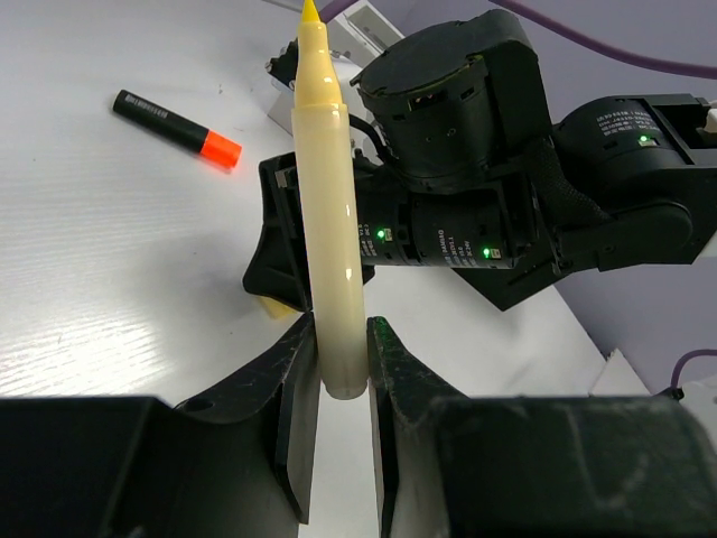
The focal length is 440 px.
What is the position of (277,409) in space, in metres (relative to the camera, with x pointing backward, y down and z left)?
(-0.071, 0.022, 0.014)

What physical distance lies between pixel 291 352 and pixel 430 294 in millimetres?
397

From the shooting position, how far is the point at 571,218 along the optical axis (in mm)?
192

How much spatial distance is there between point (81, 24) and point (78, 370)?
0.315m

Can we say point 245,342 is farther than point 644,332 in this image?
No

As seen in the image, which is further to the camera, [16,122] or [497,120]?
[16,122]

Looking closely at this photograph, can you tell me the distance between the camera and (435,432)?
0.109 ft

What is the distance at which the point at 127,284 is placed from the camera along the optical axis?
0.285 metres

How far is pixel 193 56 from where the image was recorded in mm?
449

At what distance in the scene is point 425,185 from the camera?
20.1cm

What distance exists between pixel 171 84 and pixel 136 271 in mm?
213

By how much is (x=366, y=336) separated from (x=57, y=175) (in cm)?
28.4

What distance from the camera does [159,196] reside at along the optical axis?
1.101ft

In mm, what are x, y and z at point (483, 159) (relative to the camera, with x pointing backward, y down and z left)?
(-191, -51, -53)

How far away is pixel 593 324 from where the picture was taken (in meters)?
0.761

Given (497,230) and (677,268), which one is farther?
(677,268)

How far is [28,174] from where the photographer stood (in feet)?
0.924

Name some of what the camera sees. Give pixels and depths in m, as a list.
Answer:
- pale yellow marker (328, 214): 0.115 m
- orange cap (221, 149): 0.383 m
